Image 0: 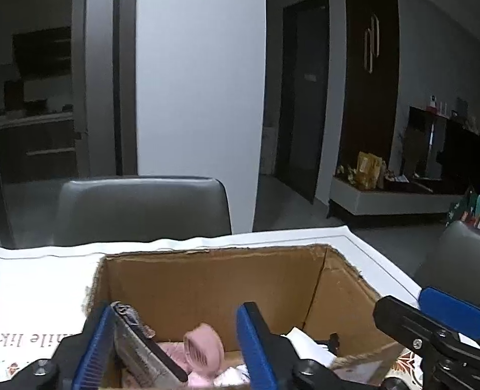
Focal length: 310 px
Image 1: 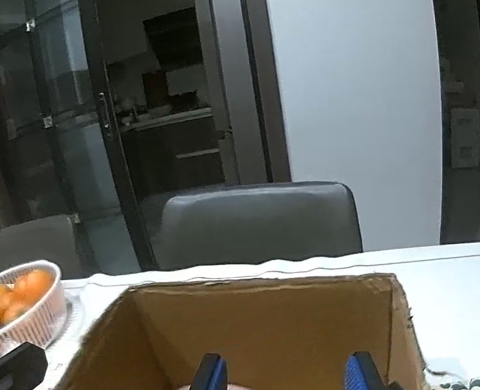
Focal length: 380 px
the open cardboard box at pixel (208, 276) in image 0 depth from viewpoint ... 0.28 m.
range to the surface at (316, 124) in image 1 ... 1.31 m.
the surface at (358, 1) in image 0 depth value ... 2.13 m.
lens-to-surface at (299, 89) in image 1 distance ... 1.29 m.
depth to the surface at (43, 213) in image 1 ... 1.80 m.
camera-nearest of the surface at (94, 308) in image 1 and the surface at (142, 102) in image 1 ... The surface at (94, 308) in image 1.
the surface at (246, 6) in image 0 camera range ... 1.22 m.
